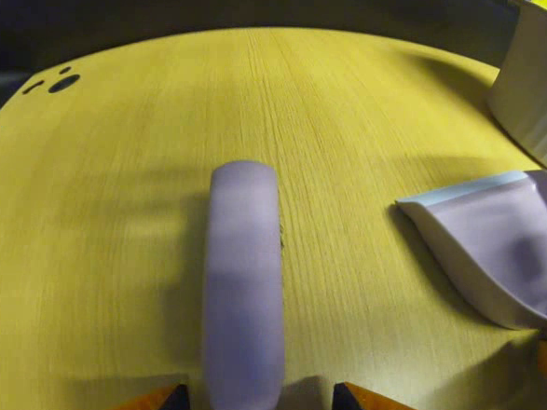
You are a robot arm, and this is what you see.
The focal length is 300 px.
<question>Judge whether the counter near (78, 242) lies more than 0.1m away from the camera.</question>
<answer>yep</answer>
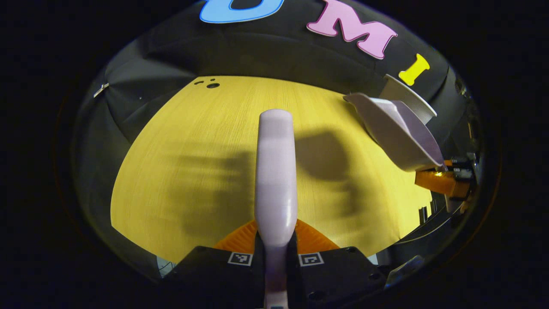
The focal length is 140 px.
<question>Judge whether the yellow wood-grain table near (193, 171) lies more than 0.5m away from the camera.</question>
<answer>nope</answer>
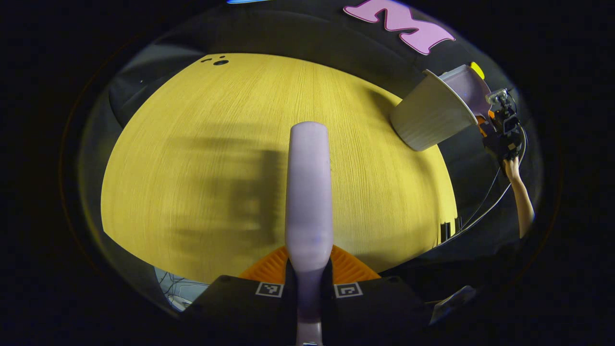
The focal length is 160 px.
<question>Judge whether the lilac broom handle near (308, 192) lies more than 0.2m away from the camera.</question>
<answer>nope</answer>
